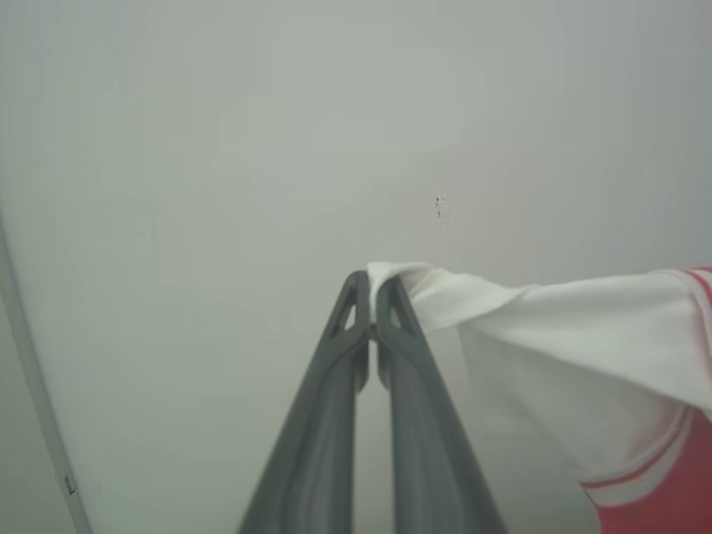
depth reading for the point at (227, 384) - 689 mm
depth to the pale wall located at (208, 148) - 657 mm
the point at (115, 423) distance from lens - 696 mm
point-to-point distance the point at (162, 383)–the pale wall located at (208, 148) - 436 mm
